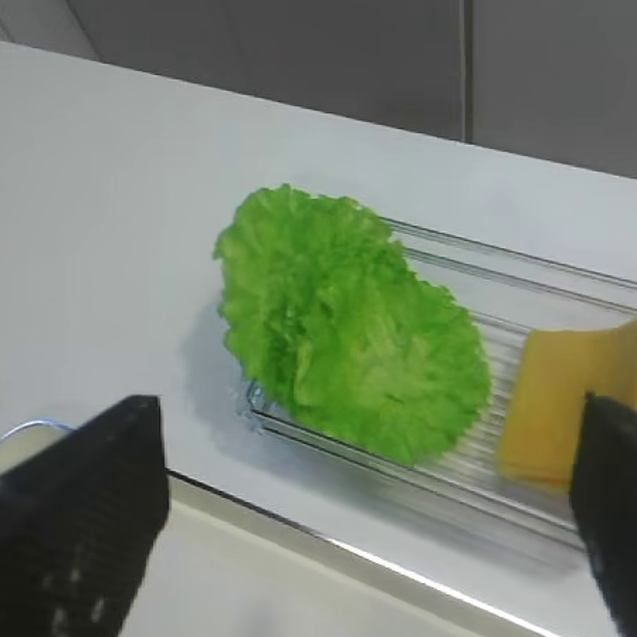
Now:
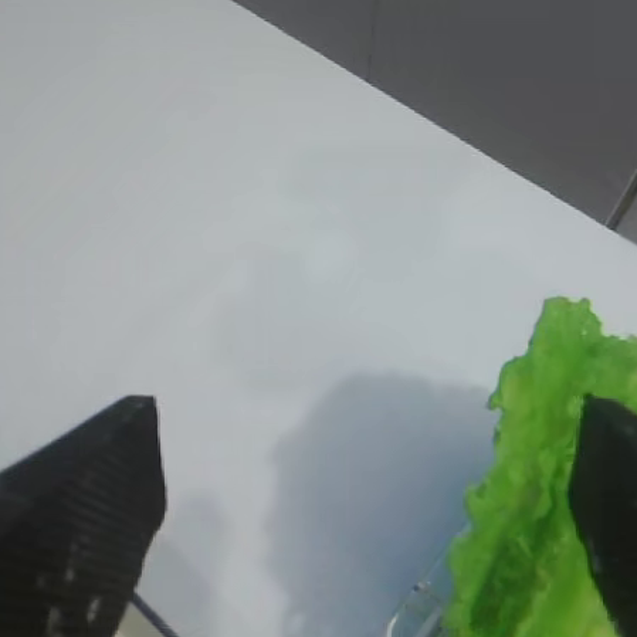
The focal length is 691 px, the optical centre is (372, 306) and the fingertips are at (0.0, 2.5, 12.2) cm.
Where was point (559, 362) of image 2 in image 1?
[270, 224]
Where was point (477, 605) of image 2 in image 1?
[271, 369]
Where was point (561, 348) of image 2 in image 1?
[269, 216]
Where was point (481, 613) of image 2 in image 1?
[276, 372]
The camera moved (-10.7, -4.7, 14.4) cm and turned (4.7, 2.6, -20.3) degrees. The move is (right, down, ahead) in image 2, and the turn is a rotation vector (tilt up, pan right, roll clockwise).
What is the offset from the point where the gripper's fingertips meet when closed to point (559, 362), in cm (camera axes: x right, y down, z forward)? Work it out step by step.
Match in image 1: (270, 224)
Lens distortion: small
With the camera's turn undone = (270, 224) rotated by (-4.7, -2.6, 20.3) degrees = (264, 244)
Shift in x = 264 - 559 = -295 px
Pixels from centre = 264 - 372 = -108 px
Depth = (focal length × move right - pixels from centre × move ahead) / shift = (691 × (-10.7) - (-108) × 14.4) / (-295) = (-7393.7 - (-1555.2)) / (-295) = -5838.5 / (-295) = 19.8 cm
Right of the camera = (x - centre x) × depth / focal length = (559 - 372) × 19.8 / 691 = 5.4 cm
Down from the camera = (y - centre y) × depth / focal length = (362 - 306) × 19.8 / 691 = 1.6 cm
Offset = (right, down, depth) - fingertips = (5.4, 1.6, 19.8) - (0.0, 2.5, 12.2) = (5.4, -0.9, 7.6) cm
Between the fingers? no
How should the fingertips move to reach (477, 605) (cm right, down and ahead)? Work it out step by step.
Match in image 1: (271, 369)
Lens distortion: small
With the camera's turn undone = (271, 369) rotated by (-4.7, -2.6, 20.3) degrees = (212, 381)
Shift in x = 212 - 477 = -265 px
Pixels from centre = 212 - 372 = -160 px
Depth = (focal length × move right - pixels from centre × move ahead) / shift = (691 × (-10.7) - (-160) × 14.4) / (-265) = (-7393.7 - (-2304)) / (-265) = -5089.7 / (-265) = 19.2 cm
Right of the camera = (x - centre x) × depth / focal length = (477 - 372) × 19.2 / 691 = 2.9 cm
Down from the camera = (y - centre y) × depth / focal length = (605 - 306) × 19.2 / 691 = 8.3 cm
Offset = (right, down, depth) - fingertips = (2.9, 8.3, 19.2) - (0.0, 2.5, 12.2) = (2.9, 5.8, 7.0) cm
Between the fingers? no
